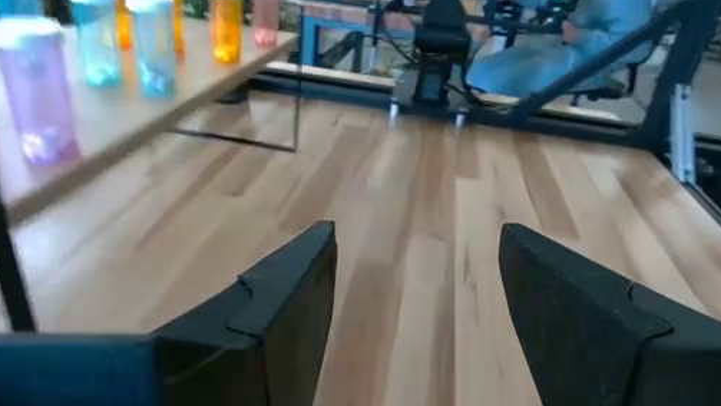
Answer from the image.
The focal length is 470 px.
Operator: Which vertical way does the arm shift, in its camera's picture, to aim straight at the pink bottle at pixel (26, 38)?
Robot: up
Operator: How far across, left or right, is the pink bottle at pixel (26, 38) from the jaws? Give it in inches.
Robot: left by 6.2
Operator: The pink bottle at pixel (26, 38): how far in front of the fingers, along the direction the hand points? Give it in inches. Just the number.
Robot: 3.8
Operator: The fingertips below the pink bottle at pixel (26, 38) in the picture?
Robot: yes
